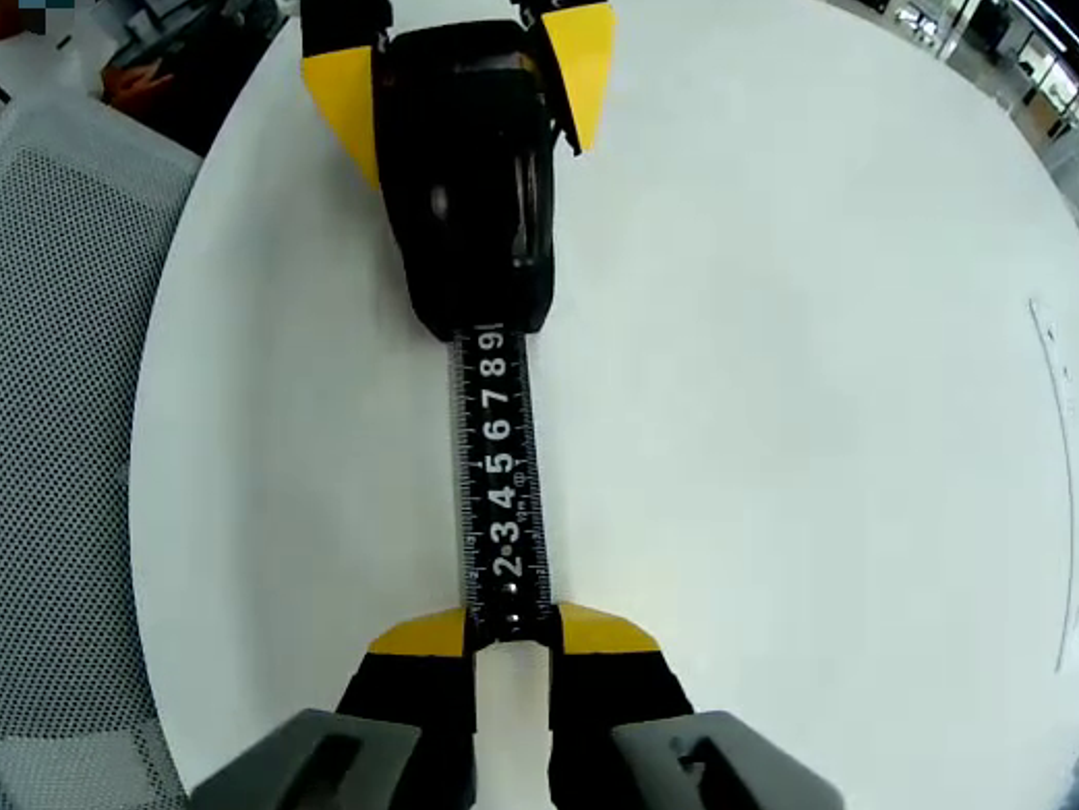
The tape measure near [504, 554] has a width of 0.02 m.
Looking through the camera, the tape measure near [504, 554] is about 0.12 m away.
